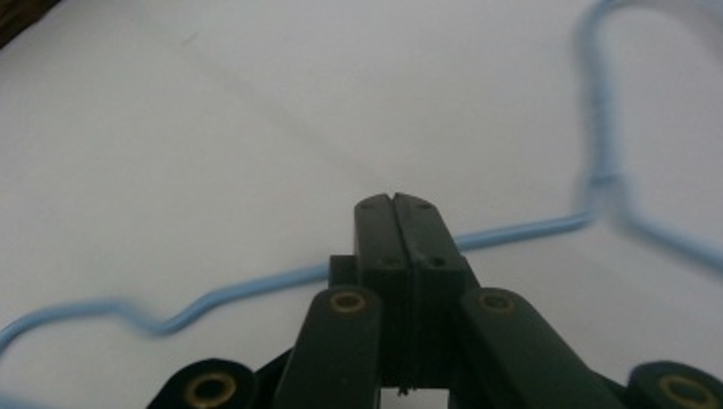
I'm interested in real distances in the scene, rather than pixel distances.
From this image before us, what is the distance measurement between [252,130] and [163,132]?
4.1 centimetres

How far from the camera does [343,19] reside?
197 millimetres

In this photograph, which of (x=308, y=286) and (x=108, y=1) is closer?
(x=308, y=286)

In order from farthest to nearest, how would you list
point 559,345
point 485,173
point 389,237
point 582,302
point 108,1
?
point 108,1, point 485,173, point 582,302, point 389,237, point 559,345

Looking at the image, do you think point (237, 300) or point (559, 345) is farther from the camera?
point (237, 300)

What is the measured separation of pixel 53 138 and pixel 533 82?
206 millimetres

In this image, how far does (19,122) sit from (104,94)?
0.142 ft

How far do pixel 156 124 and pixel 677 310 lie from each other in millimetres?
201

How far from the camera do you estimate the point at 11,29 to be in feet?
0.728

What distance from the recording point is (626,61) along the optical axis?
0.166 metres

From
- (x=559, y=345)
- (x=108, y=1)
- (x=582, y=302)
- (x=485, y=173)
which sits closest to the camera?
(x=559, y=345)

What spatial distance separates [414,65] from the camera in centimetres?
18.0

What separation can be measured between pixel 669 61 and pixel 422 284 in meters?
0.148

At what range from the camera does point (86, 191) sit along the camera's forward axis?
0.179m

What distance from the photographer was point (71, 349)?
0.499 feet

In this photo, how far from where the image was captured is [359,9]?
0.198m

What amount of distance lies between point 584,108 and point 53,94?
0.762 feet

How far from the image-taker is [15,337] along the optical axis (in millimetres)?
157

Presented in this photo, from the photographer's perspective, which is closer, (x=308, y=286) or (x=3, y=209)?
(x=308, y=286)

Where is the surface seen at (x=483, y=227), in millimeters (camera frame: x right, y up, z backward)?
(41, -8, -148)

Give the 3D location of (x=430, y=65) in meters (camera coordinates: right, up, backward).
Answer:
(0.028, 0.056, -0.179)

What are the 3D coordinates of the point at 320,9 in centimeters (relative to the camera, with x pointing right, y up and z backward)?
(-1.9, 8.9, -20.2)

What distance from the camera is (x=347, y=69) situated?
0.605 feet
